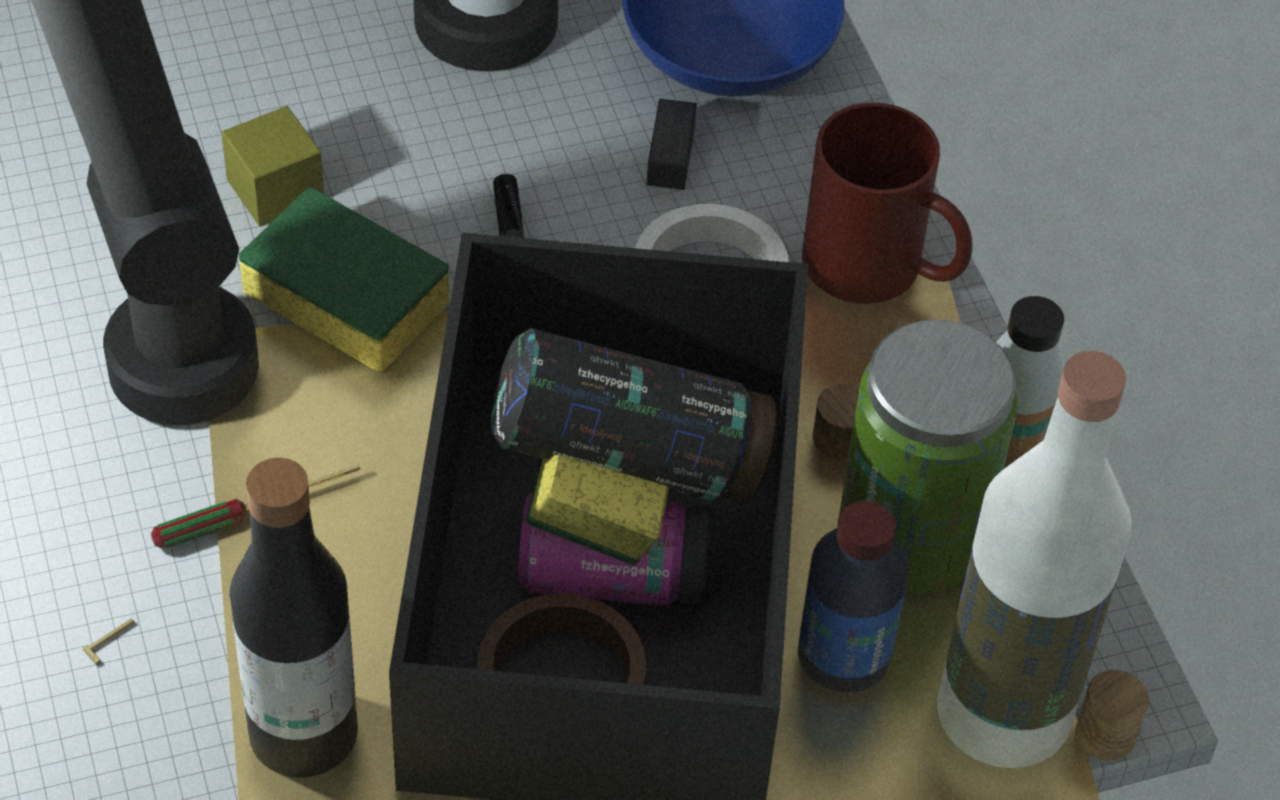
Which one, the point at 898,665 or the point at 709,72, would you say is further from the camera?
the point at 709,72

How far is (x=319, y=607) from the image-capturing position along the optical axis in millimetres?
1415

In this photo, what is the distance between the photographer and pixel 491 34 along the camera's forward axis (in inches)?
72.29

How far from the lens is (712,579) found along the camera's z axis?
161.3cm

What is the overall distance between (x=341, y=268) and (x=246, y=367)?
0.089 metres

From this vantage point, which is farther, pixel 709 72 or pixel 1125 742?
pixel 709 72

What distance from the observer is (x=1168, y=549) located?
2.640 metres

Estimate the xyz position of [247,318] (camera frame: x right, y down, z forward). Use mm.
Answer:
(-235, -49, 1677)

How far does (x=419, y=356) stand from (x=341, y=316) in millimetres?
58

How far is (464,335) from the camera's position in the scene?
1617mm

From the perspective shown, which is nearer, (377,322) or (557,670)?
(557,670)

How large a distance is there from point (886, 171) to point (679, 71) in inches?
6.14

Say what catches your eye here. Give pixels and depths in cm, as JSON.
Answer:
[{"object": "sponge", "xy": [345, 279], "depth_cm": 169.6}, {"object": "bowl", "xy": [734, 40], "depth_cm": 188.5}]

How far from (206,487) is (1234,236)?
153.1cm

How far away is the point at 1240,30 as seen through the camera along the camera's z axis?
10.086 feet

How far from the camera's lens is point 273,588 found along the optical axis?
1400 millimetres

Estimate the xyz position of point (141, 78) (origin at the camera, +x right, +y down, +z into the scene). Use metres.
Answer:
(-0.261, -0.168, 1.466)

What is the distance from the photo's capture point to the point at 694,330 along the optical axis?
165.4 centimetres
